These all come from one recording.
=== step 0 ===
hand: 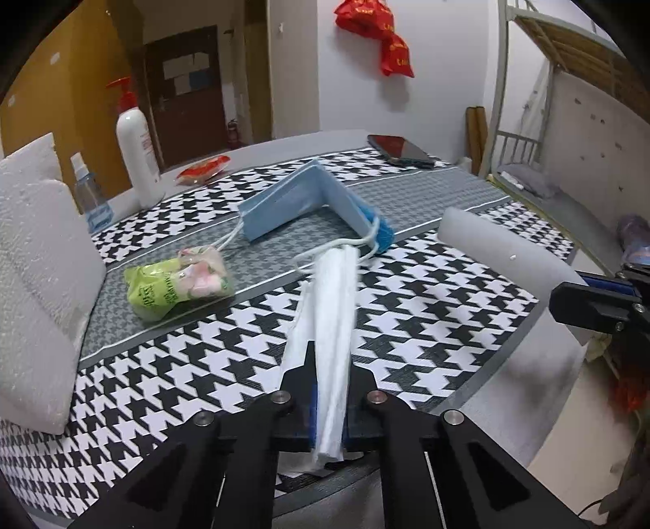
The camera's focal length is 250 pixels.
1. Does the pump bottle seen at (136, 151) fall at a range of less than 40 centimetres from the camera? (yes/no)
Yes
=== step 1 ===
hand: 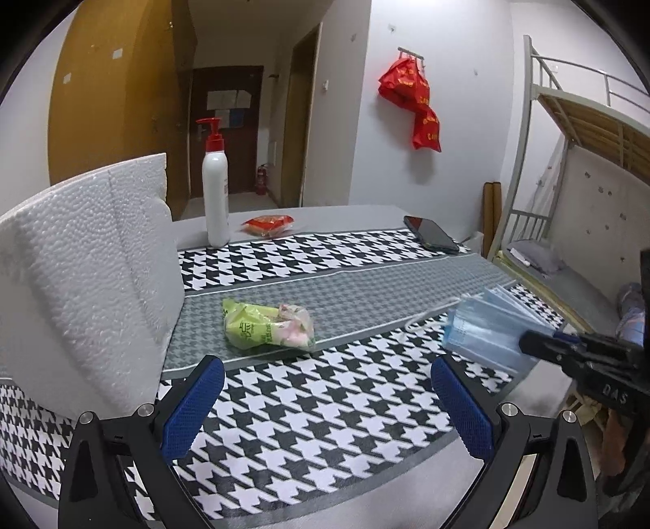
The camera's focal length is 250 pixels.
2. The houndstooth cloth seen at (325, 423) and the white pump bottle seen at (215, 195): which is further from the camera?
The white pump bottle
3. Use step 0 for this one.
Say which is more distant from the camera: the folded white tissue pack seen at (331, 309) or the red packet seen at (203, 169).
The red packet
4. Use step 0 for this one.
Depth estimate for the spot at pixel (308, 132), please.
Approximately 129.2 centimetres
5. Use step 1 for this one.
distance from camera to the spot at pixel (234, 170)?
Approximately 331.8 centimetres
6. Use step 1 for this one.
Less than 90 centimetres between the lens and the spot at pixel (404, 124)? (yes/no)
No
